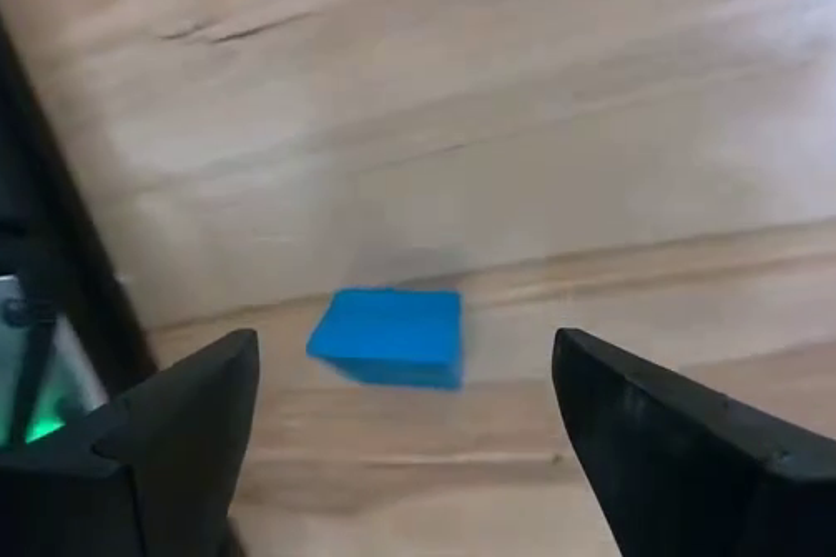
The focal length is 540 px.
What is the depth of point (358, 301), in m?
0.123
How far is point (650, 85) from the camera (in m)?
0.097
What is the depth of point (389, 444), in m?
0.145
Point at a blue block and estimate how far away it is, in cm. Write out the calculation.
Location: (391, 336)
Endpoints: (311, 335), (463, 340)
Apparent size = √((463 - 311)² + (340 - 335)²) = 152 px
True size ≈ 3.2 cm
Distance = focal length · true size / apparent size = 540 · 3.2 / 152 = 11.4 cm
